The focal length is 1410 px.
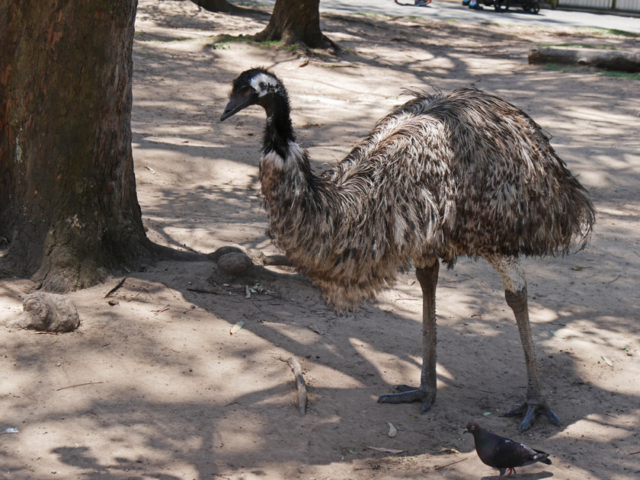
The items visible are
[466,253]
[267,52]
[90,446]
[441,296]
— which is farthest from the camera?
[267,52]

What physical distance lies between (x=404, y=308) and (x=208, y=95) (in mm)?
12789

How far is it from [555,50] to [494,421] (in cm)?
2347

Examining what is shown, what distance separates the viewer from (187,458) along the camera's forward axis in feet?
23.7

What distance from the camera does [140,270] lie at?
1056 cm

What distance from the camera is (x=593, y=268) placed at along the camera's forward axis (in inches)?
520

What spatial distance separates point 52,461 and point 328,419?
6.61 feet

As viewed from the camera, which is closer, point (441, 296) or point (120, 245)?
point (120, 245)

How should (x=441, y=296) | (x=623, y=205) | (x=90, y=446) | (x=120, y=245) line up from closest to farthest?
(x=90, y=446) → (x=120, y=245) → (x=441, y=296) → (x=623, y=205)

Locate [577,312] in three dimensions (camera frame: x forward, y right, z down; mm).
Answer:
(11680, 2123, 601)

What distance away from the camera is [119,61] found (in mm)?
9812

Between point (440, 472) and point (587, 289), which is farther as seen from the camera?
point (587, 289)

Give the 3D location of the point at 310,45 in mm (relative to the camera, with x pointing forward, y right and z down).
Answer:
(30766, -207, -4234)

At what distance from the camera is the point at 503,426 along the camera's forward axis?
28.9 feet

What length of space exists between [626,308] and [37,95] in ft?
16.9

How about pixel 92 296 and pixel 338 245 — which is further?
pixel 92 296

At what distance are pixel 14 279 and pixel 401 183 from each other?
311 cm

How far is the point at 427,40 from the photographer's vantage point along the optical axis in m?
37.5

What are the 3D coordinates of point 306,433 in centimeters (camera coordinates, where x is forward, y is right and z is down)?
(798, -8, 109)

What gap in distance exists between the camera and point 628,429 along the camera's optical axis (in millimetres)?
8555

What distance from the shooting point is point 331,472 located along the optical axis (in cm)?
741

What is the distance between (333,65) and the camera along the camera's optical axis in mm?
29031

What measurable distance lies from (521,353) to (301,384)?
8.74ft
